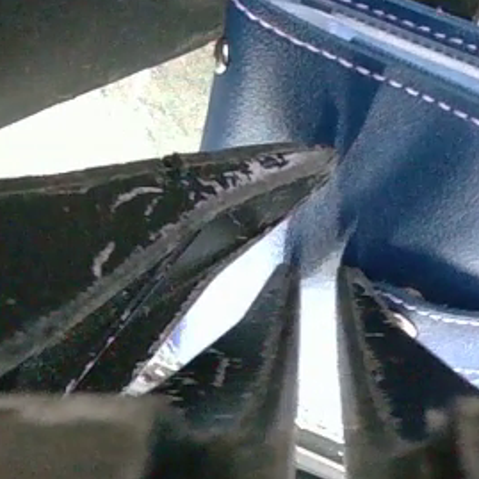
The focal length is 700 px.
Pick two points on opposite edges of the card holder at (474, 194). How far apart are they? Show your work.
Actual size ~ 5.4 cm
Edge pixels: (319, 257), (478, 27)
Size in the image = sqrt((478 - 319)**2 + (257 - 27)**2) = 280 px
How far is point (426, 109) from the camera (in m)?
0.116
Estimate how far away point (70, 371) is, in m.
0.094
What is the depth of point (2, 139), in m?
0.181
